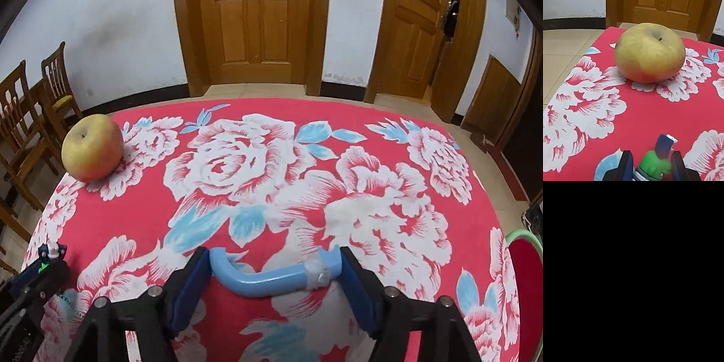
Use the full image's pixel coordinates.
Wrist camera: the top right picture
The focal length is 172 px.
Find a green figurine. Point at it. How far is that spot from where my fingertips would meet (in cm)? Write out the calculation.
Where the fingertips would meet: at (653, 156), depth ≈ 13.1 cm
Green figurine: at (653, 170), depth ≈ 11.7 cm
Forward = object depth - fingertip depth = 11.7 - 13.1 = -1.4 cm
Right of the fingertips ≈ 0.0 cm
Down from the fingertips ≈ 0.7 cm
Total distance = sqrt(forward^2 + right^2 + down^2) = sqrt((-1.4)^2 + 0.0^2 + 0.7^2) = 1.6 cm
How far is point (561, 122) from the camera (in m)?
0.151
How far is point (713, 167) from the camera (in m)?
0.139
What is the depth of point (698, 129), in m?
0.165
